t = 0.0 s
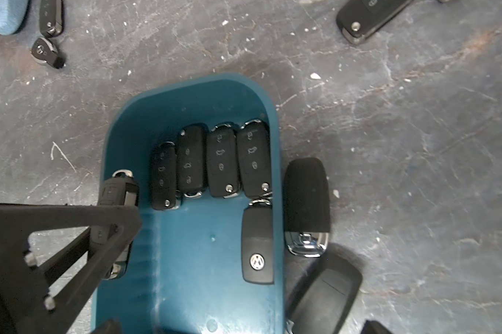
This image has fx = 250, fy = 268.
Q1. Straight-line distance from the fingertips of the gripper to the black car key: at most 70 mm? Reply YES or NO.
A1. NO.

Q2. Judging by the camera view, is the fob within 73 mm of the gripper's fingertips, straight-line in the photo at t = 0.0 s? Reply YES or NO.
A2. NO.

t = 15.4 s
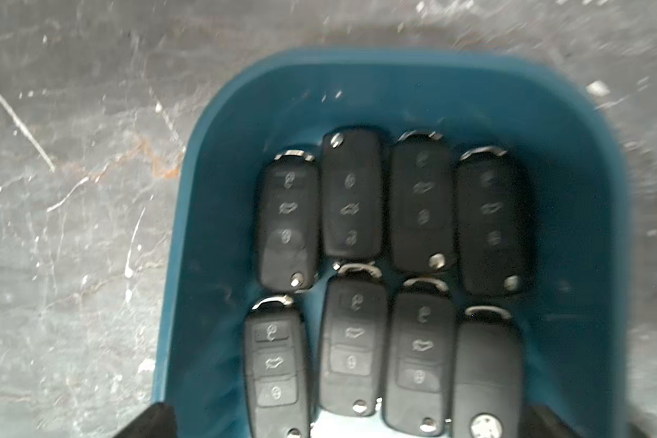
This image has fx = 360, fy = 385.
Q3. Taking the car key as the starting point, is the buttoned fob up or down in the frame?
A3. Up.

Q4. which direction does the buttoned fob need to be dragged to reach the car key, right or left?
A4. Right.

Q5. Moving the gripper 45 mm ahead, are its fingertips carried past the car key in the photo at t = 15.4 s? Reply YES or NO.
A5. NO.

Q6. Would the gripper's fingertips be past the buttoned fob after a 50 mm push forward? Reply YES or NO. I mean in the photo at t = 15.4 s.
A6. NO.

